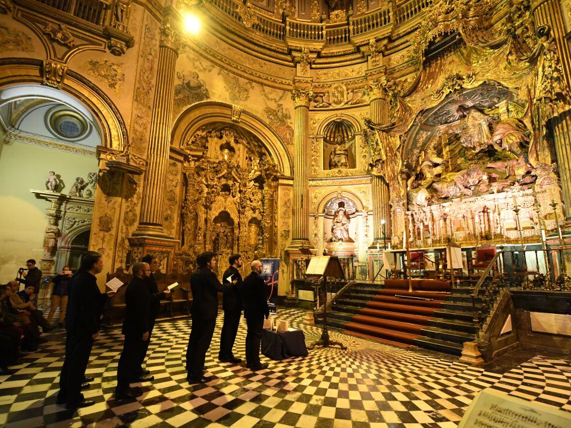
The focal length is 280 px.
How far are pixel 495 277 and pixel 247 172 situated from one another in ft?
33.2

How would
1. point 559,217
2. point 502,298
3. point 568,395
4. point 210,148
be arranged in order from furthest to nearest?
point 210,148, point 559,217, point 502,298, point 568,395

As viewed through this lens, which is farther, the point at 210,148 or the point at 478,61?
the point at 210,148

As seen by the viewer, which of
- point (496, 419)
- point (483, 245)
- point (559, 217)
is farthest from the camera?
point (483, 245)

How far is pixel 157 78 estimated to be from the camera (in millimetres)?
9773

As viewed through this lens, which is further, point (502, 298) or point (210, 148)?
point (210, 148)

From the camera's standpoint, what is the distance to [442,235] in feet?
34.0

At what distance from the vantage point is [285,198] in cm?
1295

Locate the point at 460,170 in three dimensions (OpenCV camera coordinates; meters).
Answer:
(6.56, -1.63, 10.22)

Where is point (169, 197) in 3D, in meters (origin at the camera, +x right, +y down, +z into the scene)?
(-4.08, -0.60, 10.09)

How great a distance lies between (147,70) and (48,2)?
2669 mm

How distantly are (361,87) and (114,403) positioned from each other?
46.1ft

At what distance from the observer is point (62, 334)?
6.23 metres

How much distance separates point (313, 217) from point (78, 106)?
9159 millimetres

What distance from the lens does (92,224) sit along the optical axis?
310 inches

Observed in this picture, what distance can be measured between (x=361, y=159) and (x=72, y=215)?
13467 mm

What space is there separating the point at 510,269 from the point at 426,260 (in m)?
2.50

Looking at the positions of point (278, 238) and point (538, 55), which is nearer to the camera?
point (538, 55)

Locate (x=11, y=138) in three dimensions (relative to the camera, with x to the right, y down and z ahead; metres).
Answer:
(-11.04, -3.06, 11.69)

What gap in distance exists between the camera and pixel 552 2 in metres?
7.54

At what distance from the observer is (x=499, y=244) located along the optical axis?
8.92m

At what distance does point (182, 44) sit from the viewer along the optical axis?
10.6 metres

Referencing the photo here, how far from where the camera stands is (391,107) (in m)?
12.0
